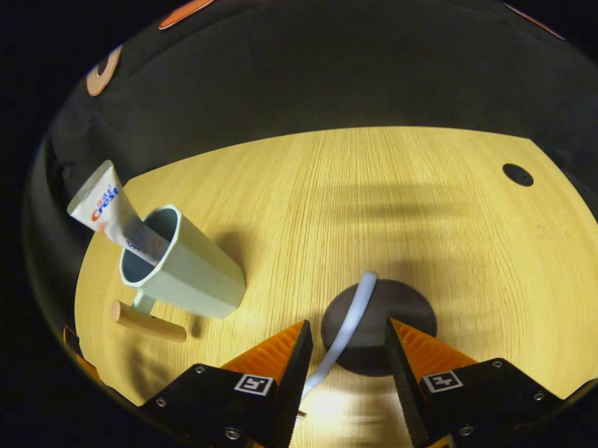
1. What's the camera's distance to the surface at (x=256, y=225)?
about 21.8 cm
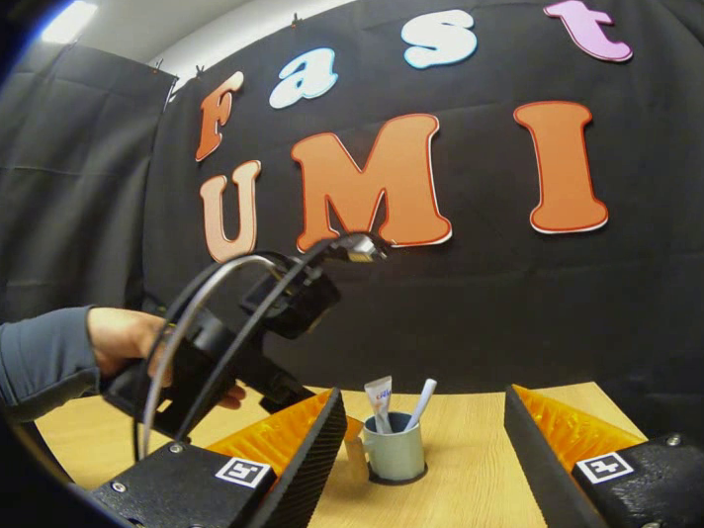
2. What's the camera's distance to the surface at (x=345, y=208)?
about 63.4 cm
